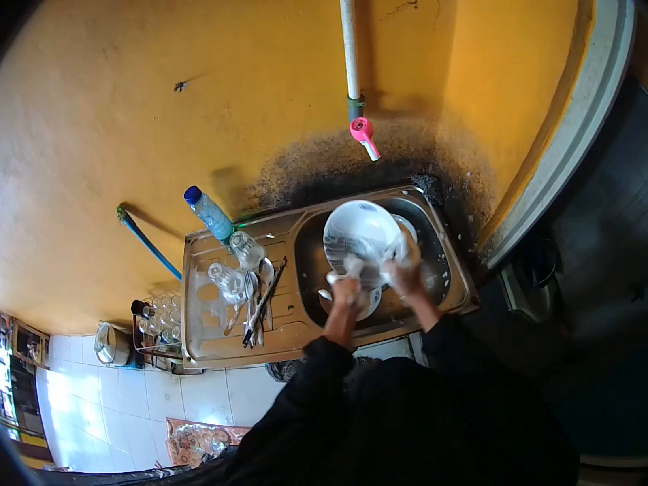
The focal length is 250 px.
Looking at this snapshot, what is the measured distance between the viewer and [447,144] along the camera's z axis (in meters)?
0.508

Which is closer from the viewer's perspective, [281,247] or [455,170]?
[455,170]

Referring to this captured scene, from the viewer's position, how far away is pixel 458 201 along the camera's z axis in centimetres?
52.8

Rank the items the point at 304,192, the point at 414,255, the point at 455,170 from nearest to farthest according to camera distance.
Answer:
1. the point at 414,255
2. the point at 455,170
3. the point at 304,192

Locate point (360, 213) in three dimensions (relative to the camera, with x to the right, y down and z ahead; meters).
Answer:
(0.071, -0.058, 0.488)

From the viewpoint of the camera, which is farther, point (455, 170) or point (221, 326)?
point (221, 326)

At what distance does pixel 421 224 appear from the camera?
645 millimetres

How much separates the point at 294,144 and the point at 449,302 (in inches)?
19.16

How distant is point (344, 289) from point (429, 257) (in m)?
0.313

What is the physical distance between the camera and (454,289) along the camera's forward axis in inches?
20.03

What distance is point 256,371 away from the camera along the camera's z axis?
1.266m

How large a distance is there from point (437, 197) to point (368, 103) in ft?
1.026

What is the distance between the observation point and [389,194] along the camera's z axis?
68.8 cm

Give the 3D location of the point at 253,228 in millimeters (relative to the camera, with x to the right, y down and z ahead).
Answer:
(-217, -43, 745)

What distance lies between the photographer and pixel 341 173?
61.4cm

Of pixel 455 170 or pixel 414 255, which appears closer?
pixel 414 255

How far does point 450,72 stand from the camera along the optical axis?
0.379 m

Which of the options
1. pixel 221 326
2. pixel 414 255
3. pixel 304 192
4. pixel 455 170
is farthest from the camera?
pixel 304 192

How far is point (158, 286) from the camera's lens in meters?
0.899

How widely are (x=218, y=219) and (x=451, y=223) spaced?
1.940 feet

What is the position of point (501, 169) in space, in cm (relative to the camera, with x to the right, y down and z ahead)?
(29.9, -12.6, 33.1)

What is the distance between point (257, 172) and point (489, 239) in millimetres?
554

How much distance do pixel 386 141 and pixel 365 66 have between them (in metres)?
0.204
